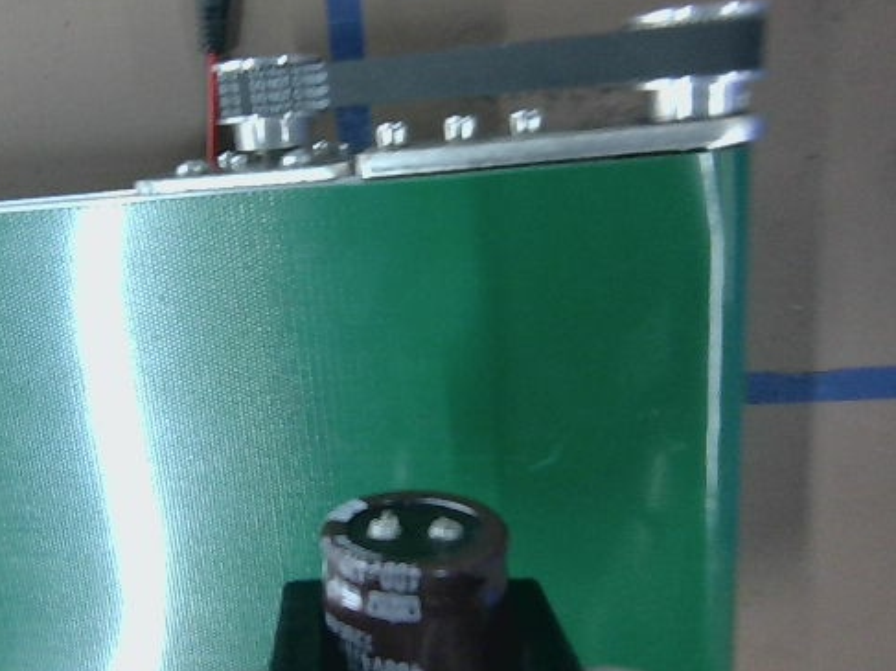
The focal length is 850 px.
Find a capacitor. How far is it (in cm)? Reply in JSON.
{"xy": [413, 561], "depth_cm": 12.5}
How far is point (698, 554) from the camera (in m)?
0.196
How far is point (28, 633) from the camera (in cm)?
22.8
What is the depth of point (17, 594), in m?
0.226
